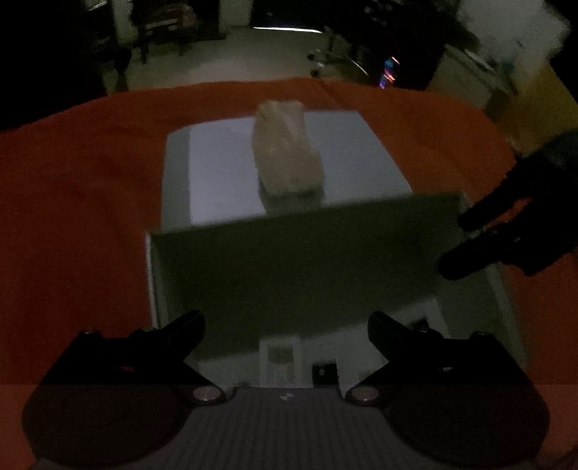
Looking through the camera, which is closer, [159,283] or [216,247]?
[159,283]

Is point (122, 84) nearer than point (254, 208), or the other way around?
point (254, 208)

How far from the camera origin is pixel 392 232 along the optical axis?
0.324 metres

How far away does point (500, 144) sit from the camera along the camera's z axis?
2.110 feet

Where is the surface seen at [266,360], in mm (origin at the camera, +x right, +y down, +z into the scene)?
(-22, 114, 272)

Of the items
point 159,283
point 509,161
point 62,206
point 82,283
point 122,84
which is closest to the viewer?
point 159,283

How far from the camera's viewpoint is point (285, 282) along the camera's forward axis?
0.330 meters

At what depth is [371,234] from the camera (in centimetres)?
31.3

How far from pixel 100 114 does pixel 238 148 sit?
39.0cm

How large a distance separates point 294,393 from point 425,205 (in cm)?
28.4

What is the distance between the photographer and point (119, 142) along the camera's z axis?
422 millimetres

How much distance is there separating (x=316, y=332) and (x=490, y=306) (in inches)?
8.58

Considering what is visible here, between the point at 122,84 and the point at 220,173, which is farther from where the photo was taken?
the point at 122,84

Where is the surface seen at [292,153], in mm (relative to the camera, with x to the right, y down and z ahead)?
(6, -123, 318)

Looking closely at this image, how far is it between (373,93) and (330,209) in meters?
0.583

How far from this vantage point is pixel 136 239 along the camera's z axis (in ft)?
1.097

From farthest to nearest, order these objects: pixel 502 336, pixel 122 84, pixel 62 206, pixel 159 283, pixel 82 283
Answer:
pixel 122 84 > pixel 62 206 > pixel 82 283 > pixel 502 336 > pixel 159 283

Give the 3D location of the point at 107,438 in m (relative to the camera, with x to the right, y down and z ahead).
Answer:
(-0.037, 0.038, 0.036)

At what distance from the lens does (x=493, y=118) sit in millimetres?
761

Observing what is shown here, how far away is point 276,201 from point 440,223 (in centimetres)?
23.0

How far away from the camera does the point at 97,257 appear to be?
1.025ft

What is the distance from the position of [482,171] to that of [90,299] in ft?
2.778

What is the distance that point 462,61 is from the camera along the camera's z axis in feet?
2.522
